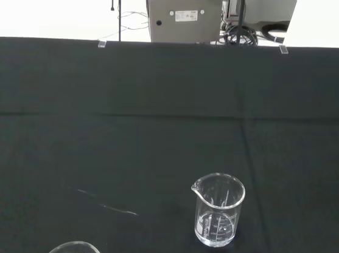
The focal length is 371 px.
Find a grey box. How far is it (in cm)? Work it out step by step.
Pixel: (183, 18)
Opposite edges: (149, 21), (220, 21)
Size in the image = 220 - 149 = 71 px
True size ≈ 41.0 cm
Depth = focal length · true size / size in the image = 371 · 41.0 / 71 = 214.2 cm
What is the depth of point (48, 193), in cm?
61.1
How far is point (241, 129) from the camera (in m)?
0.77
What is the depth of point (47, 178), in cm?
63.4
